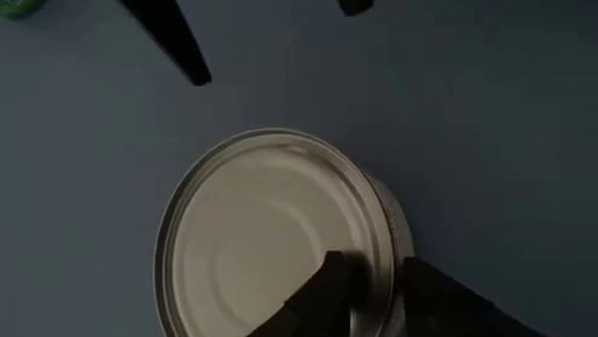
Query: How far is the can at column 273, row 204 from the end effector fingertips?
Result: 3.8 centimeters away.
